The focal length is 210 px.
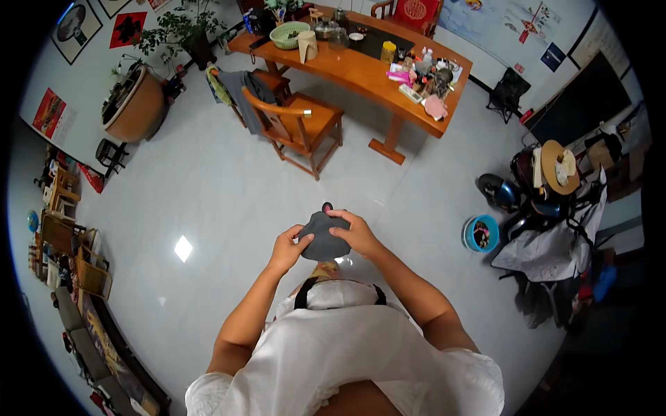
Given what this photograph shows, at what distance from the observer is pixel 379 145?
1579 mm

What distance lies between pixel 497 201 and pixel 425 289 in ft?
4.424

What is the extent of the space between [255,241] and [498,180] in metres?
1.800

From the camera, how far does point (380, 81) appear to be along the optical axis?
928mm

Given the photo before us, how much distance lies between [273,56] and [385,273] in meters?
1.329

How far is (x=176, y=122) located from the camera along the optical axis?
5.777ft

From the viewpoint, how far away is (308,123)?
1.175m

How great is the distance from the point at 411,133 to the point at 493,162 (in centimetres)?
100.4

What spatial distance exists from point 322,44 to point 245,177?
1101mm

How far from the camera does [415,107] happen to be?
2.854 feet

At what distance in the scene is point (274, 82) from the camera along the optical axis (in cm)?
133.7

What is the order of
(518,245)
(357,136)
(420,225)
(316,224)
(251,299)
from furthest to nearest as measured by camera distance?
(357,136) > (420,225) > (518,245) > (316,224) > (251,299)

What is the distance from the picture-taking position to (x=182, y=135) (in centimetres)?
171.9

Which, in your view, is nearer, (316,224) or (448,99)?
(316,224)

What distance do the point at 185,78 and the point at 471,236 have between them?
3.473m

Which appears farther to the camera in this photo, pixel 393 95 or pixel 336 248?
pixel 393 95

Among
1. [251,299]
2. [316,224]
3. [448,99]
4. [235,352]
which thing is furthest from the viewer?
[448,99]

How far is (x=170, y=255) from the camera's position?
4.630 feet

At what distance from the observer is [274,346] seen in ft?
0.854

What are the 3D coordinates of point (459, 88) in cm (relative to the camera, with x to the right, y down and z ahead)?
(67.2, -58.2, 88.8)

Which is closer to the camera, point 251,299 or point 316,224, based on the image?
point 251,299

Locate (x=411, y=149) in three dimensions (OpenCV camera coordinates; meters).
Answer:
(0.589, -0.359, 1.506)

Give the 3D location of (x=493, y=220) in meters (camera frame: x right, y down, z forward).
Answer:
(1.143, 0.170, 1.206)
